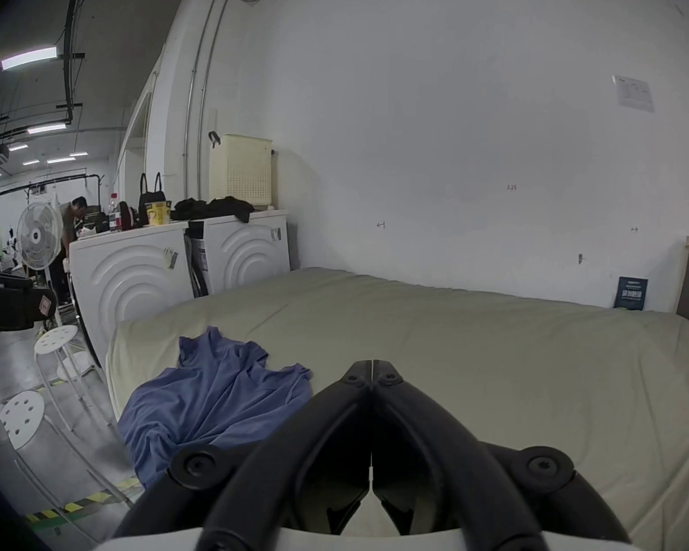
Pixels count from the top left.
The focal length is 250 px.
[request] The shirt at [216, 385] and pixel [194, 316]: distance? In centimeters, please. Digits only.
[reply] 45.6
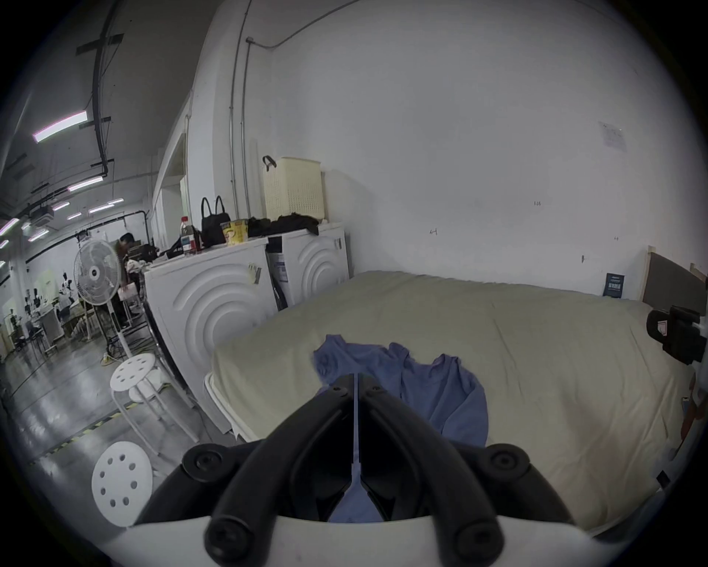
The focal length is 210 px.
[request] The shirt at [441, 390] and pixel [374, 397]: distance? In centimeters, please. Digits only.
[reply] 42.6
